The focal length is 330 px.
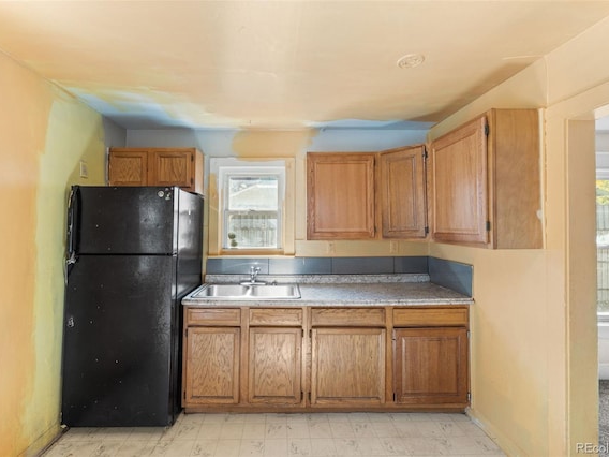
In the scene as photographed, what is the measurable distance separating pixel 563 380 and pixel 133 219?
2.68 meters

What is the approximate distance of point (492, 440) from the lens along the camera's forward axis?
2192mm

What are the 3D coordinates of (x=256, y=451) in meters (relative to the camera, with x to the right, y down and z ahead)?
(-0.30, 1.40, 2.09)

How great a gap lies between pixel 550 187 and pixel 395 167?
1.16m

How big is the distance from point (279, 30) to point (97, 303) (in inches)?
80.1

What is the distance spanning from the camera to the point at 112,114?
2.72 m

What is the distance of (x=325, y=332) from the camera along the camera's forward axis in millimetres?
2454

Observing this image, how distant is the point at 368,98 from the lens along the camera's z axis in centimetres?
239

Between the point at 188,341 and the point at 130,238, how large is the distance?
2.79 feet

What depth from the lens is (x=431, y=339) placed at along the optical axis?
8.06ft

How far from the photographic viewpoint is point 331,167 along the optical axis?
2.88 meters

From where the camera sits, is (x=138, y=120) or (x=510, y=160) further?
(x=138, y=120)

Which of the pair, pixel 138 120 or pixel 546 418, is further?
pixel 138 120

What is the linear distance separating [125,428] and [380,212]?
2.49 m

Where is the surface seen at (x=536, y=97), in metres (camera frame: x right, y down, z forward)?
(1.29, -0.73, 1.86)

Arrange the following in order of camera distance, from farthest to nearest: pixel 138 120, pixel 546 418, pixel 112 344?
1. pixel 138 120
2. pixel 112 344
3. pixel 546 418

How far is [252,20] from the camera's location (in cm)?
148

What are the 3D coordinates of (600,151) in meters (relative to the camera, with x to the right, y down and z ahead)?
(2.77, -0.72, 3.13)

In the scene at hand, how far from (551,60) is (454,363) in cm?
201

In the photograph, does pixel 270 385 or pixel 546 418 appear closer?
pixel 546 418

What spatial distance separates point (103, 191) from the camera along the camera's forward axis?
2.26 metres

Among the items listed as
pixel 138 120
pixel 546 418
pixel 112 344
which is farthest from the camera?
pixel 138 120

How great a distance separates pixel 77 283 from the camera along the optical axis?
223 cm
